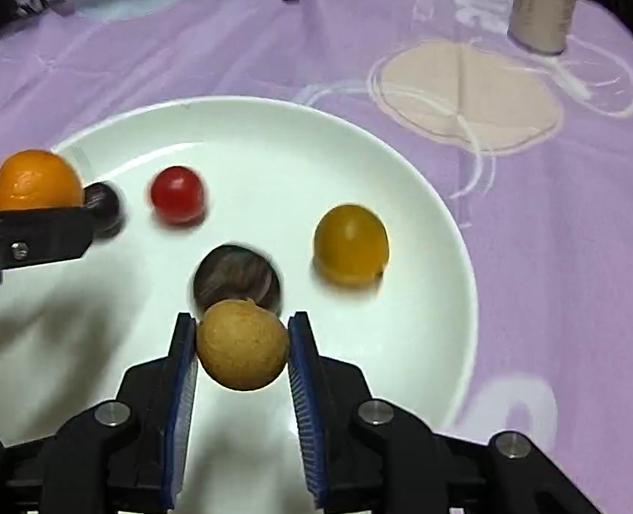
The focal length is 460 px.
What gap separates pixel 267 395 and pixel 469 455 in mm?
127

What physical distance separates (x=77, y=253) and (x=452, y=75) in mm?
324

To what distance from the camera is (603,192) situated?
270mm

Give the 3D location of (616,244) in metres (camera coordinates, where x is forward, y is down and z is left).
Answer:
(0.245, -0.003, -0.192)

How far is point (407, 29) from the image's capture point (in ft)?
1.316

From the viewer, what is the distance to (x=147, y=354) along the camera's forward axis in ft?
0.653

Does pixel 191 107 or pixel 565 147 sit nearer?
pixel 191 107

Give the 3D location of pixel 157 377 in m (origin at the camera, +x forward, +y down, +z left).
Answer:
(0.089, 0.026, 0.032)

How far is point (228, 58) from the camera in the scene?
0.362 m

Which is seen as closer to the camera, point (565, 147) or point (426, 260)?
point (426, 260)

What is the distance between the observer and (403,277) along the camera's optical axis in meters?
0.220

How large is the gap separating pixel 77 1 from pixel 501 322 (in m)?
0.563

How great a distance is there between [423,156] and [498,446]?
0.793 feet

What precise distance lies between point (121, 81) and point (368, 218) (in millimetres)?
262

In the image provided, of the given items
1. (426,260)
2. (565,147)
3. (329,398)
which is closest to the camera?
(329,398)

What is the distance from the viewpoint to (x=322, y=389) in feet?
0.297

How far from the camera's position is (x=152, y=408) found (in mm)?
80

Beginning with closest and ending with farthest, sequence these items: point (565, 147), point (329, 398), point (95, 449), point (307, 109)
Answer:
1. point (95, 449)
2. point (329, 398)
3. point (307, 109)
4. point (565, 147)

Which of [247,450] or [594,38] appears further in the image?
[594,38]

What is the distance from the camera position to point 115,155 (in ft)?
0.837

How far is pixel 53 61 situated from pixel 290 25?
0.245 m

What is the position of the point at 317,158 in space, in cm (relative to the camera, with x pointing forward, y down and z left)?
(26.1, -5.7, -0.1)

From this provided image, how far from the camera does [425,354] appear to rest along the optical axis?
0.191 m
